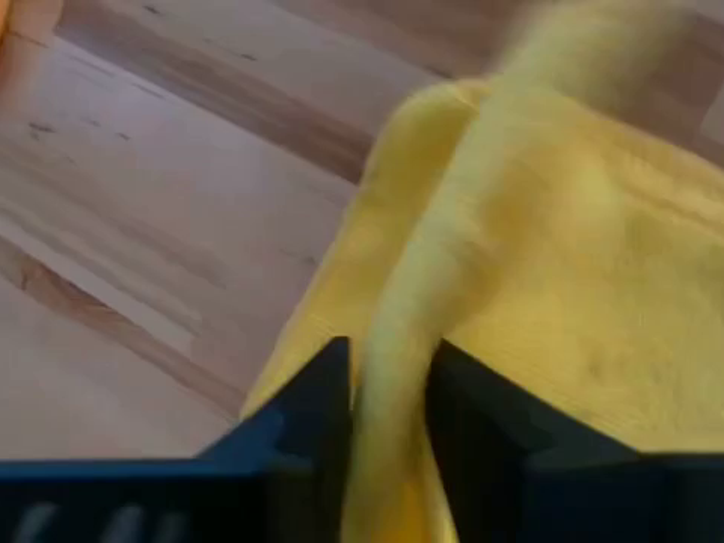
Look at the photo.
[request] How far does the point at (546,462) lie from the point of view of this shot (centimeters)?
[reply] about 5.7 centimeters
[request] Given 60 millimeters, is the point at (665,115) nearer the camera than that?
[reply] no
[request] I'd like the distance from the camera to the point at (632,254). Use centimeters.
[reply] about 13.8 centimeters
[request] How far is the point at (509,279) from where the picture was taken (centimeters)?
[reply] about 13.4 centimeters
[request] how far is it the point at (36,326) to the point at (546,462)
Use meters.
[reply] about 0.222 meters
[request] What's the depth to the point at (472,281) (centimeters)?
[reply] about 12.8 centimeters
